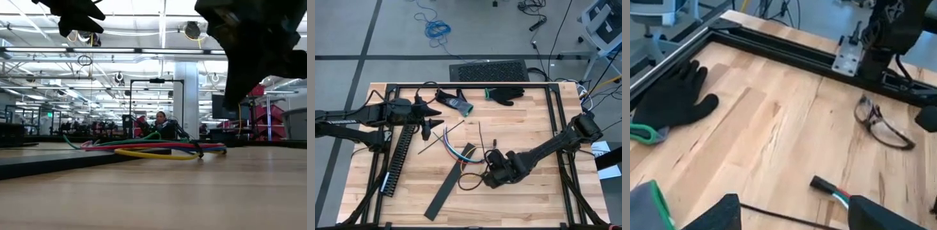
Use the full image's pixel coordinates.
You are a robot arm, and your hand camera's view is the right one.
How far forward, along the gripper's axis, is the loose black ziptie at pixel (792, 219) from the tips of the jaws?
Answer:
26 centimetres.
